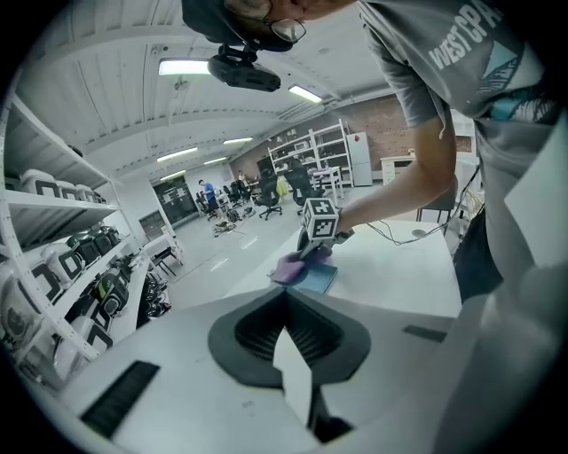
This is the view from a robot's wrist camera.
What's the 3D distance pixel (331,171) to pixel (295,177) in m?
0.89 meters

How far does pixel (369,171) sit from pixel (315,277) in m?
4.08 meters

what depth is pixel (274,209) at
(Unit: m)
3.44 meters

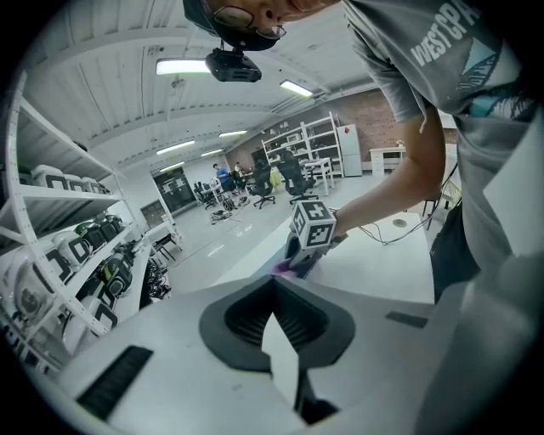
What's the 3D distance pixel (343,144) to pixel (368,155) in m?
0.99 meters

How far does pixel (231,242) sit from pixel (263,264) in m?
1.96 meters

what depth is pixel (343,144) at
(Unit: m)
3.18 meters

